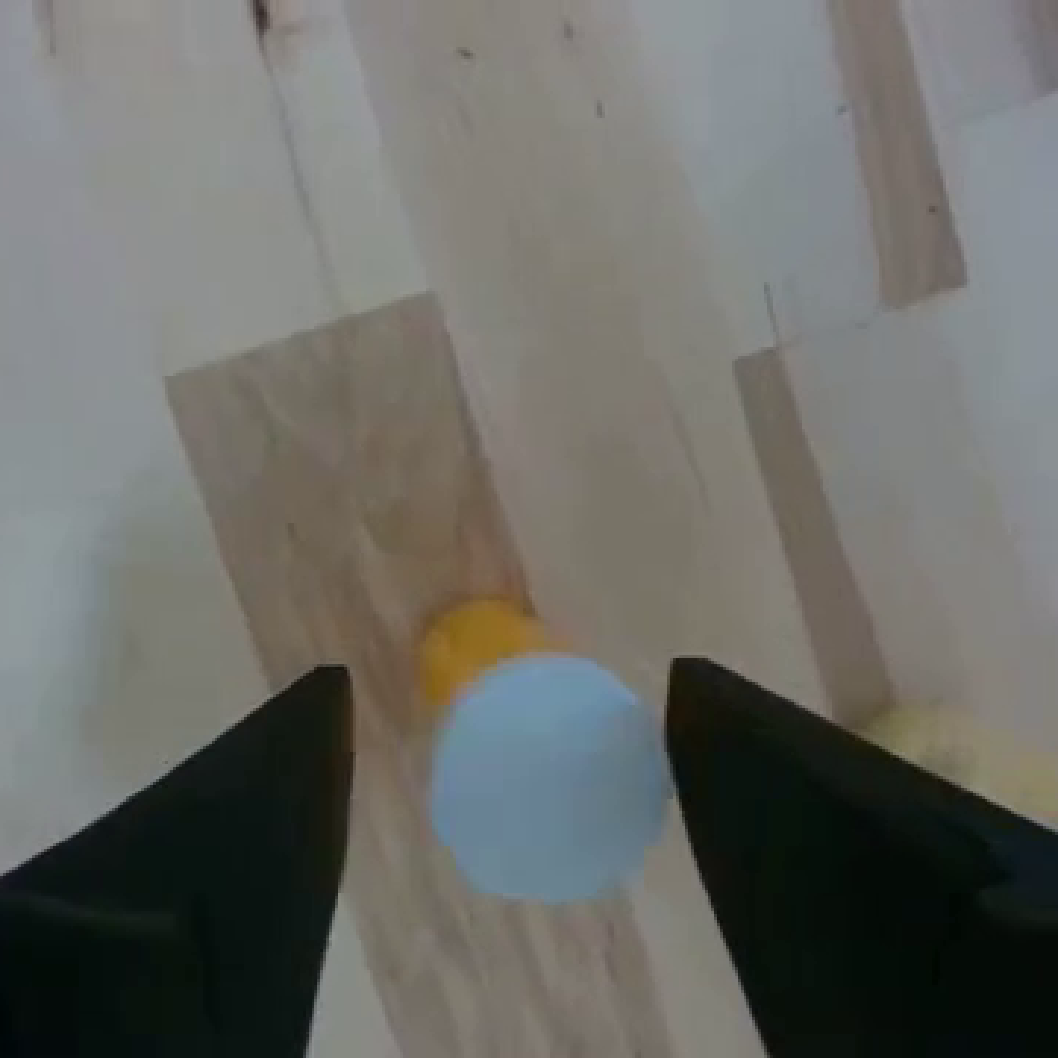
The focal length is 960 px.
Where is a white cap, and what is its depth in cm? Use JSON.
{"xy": [548, 792], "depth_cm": 10.5}
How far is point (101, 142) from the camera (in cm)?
15.4
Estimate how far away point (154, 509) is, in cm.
15.9
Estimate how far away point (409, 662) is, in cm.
16.4
